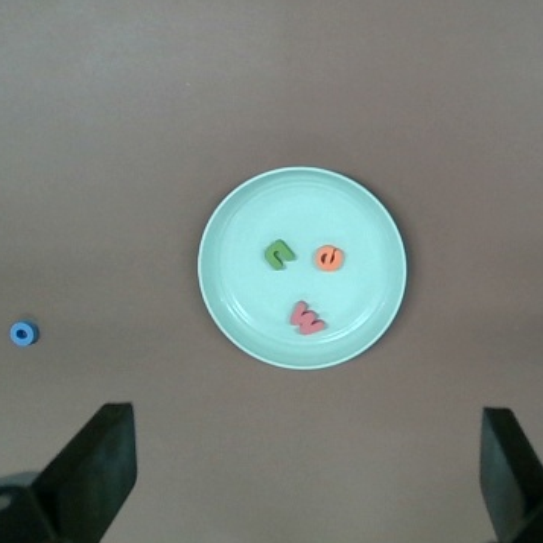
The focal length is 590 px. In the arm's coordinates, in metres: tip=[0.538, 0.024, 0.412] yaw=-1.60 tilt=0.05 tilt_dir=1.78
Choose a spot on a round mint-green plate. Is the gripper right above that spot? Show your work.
Round mint-green plate: at (303, 207)
Spot straight below the gripper: (357, 214)
Error right in the image: about -0.051 m
Error up in the image: about 0.007 m
Image right, in the arm's axes = (cos(yaw), sin(yaw)) = (cos(-1.60), sin(-1.60)) = (-0.029, -1.000)
Image up, in the arm's axes = (-sin(yaw), cos(yaw)) = (1.000, -0.029)
Move = error right * image right + error up * image up = -0.051 * (-0.029, -1.000) + 0.007 * (1.000, -0.029) = (0.008, 0.051) m
Goal = tip + move = (0.538, 0.024) + (0.008, 0.051) = (0.546, 0.075) m
Length of the move = sqrt(0.008^2 + 0.051^2) = 0.052 m
Lined up (within 0.02 m)? 0.052 >= 0.02, so no
